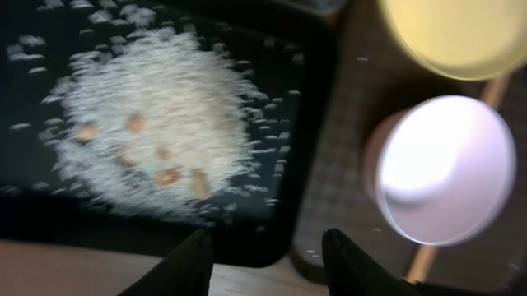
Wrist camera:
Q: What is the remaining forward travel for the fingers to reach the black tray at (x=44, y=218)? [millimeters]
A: 82 millimeters
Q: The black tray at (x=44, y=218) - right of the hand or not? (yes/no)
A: no
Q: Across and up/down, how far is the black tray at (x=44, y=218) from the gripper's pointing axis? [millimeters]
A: 162 millimeters left / 60 millimeters down
